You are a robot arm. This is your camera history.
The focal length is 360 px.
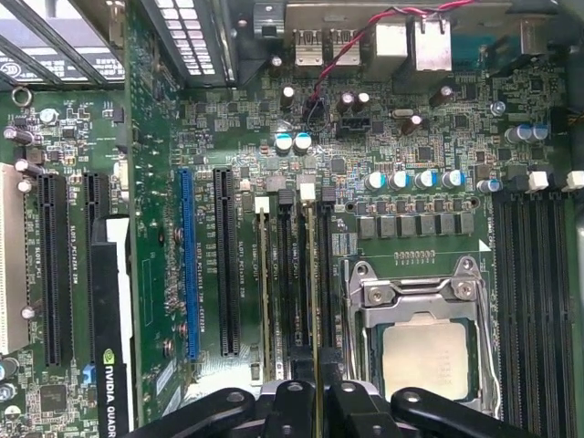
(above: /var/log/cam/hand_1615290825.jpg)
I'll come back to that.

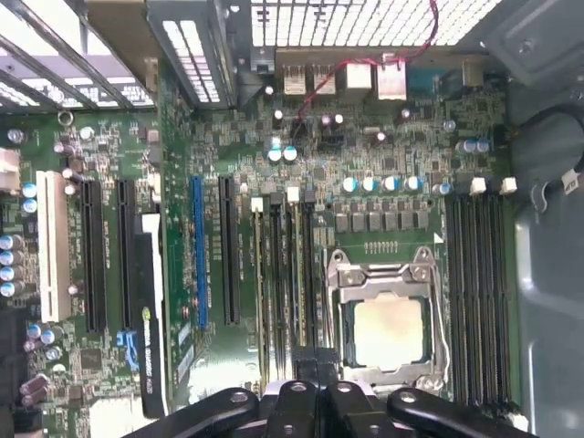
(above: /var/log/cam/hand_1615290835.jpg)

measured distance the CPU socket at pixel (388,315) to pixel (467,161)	11.3 cm
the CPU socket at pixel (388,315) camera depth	22.4 cm
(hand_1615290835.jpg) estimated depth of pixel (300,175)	22.9 cm
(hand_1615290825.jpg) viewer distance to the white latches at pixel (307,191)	16.5 cm
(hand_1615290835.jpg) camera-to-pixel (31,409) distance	21.4 cm
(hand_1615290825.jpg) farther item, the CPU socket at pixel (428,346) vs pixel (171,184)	the CPU socket at pixel (428,346)
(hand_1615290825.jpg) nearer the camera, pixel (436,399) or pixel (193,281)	pixel (436,399)
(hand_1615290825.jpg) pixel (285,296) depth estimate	18.0 cm
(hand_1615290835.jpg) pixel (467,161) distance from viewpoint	23.7 cm
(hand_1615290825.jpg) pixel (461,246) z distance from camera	18.8 cm
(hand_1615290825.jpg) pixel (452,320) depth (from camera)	18.2 cm
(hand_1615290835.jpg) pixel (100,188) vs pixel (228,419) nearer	pixel (228,419)
